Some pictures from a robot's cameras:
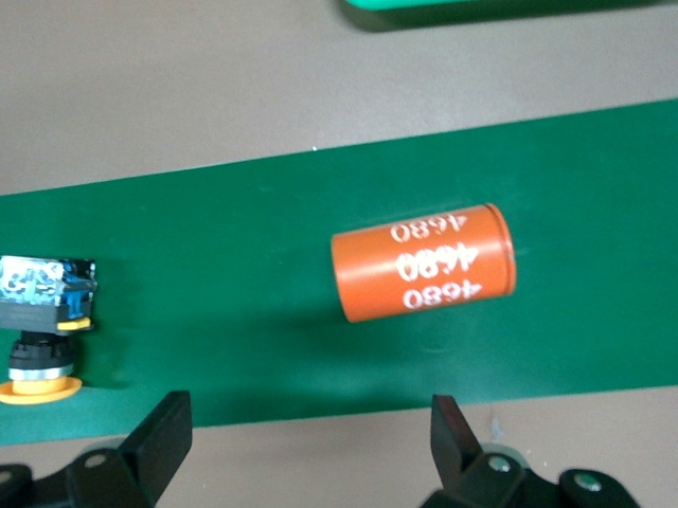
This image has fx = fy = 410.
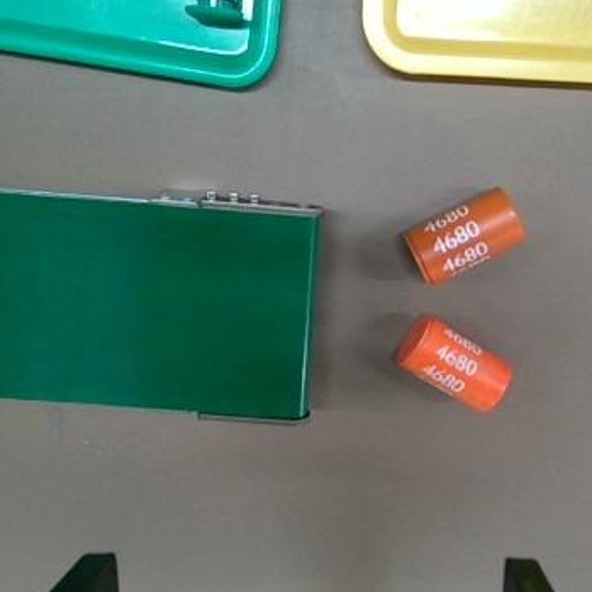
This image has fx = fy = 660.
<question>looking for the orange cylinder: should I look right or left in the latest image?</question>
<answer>Right.</answer>
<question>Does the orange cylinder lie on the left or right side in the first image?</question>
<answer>Right.</answer>
